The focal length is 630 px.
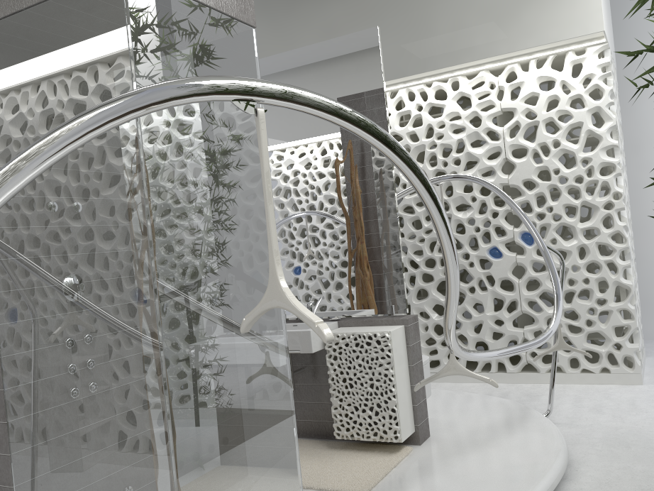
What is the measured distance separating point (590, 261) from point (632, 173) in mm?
2453

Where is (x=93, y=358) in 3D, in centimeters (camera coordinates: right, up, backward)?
(-86, -42, -232)

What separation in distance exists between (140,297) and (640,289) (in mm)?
7101

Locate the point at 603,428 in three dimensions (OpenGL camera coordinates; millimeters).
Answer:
(2031, -1339, -4608)

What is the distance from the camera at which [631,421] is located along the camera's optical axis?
4690 mm

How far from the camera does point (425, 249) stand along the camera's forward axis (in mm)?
6583

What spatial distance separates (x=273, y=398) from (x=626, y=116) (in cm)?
669

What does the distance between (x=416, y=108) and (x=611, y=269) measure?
2762mm

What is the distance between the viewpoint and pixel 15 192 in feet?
4.37

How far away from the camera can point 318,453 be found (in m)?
4.17

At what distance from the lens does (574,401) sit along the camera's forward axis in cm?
536

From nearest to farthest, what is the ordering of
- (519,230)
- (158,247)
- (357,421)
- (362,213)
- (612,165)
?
1. (158,247)
2. (357,421)
3. (362,213)
4. (612,165)
5. (519,230)

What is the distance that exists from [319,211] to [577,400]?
9.26 ft

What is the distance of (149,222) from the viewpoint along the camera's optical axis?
2158mm

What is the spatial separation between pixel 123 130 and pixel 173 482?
1231 mm

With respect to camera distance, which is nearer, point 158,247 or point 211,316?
point 158,247

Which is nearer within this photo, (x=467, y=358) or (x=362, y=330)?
(x=467, y=358)

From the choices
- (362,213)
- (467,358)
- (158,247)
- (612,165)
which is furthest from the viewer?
(612,165)

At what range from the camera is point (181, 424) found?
7.21ft

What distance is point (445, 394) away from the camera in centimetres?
545

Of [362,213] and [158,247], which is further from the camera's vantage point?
[362,213]

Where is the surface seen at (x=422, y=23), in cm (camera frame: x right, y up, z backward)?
(92, 214, -607)

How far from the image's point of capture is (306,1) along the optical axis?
6.66m
